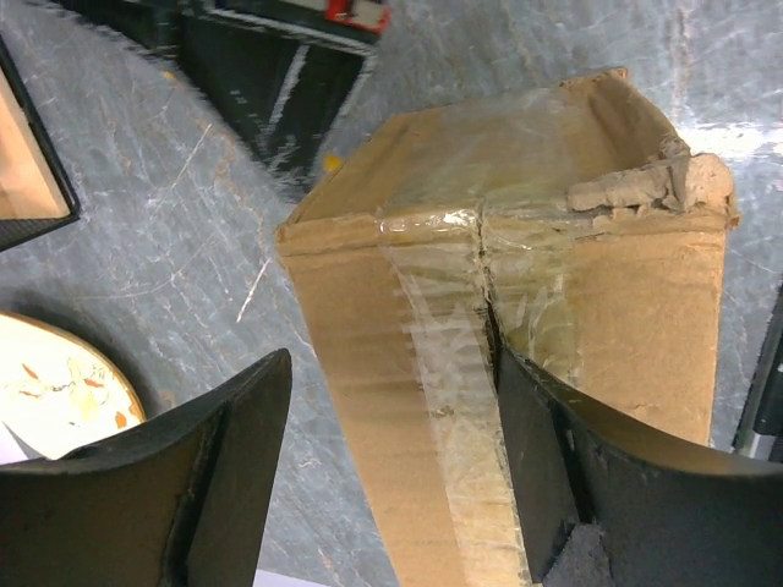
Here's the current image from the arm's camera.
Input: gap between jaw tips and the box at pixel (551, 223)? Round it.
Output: 6 centimeters
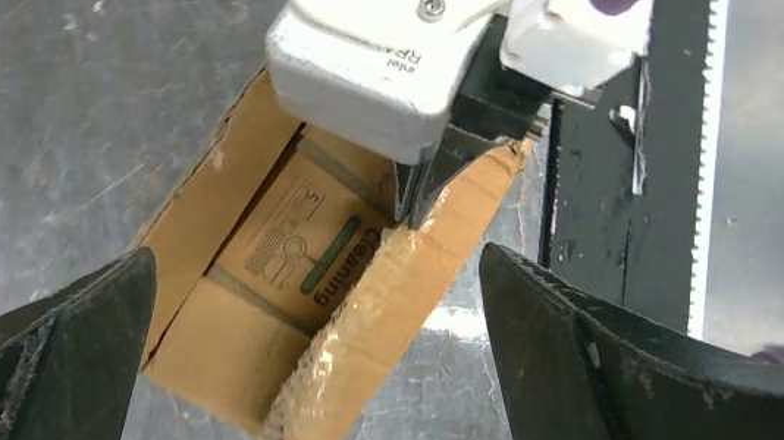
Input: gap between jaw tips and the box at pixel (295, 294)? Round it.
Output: 17 centimeters
